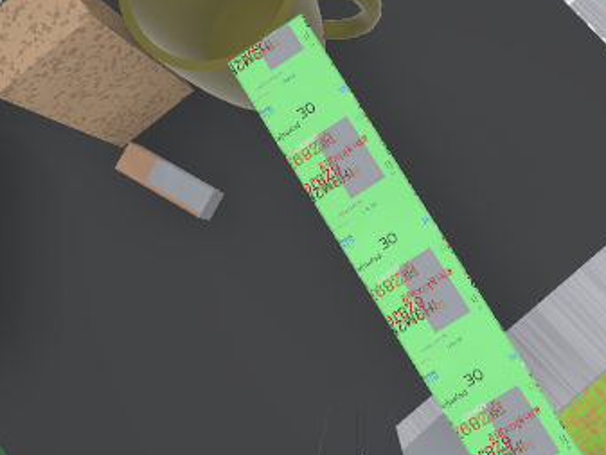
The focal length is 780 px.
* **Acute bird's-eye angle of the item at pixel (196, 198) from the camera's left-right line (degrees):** 30
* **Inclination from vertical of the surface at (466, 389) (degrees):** 90
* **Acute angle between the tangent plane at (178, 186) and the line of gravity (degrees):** 89
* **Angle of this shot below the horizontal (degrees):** 78
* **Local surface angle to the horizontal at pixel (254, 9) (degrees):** 0
